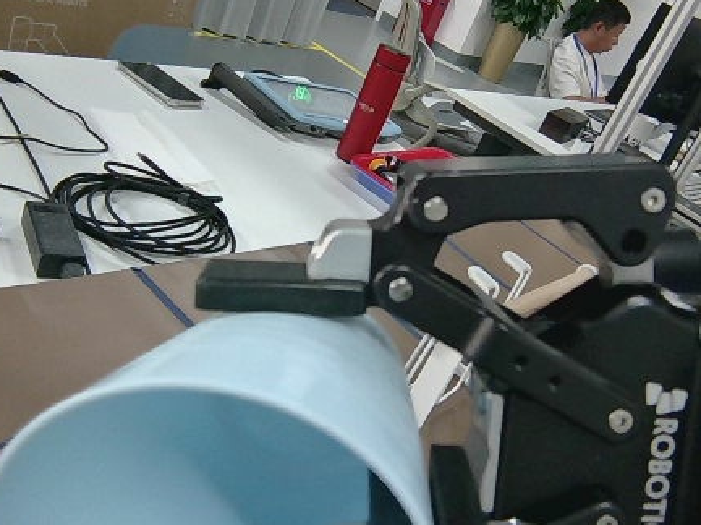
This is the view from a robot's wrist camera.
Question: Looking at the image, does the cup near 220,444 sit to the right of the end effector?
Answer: no

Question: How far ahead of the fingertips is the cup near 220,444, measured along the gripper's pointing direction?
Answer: The cup near 220,444 is 21 mm ahead.

